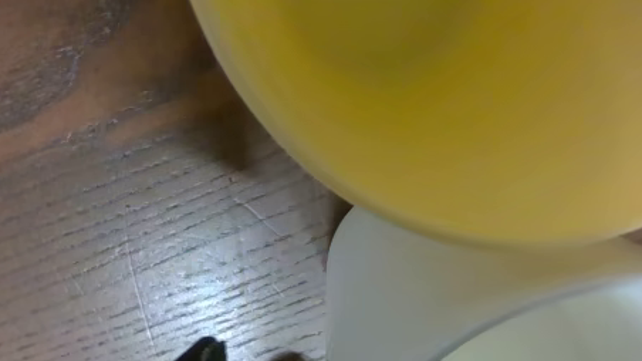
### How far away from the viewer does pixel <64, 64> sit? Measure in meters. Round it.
0.12 m

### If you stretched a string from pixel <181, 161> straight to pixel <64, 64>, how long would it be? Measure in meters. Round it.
0.04 m

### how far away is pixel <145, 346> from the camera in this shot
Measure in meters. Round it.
0.14 m

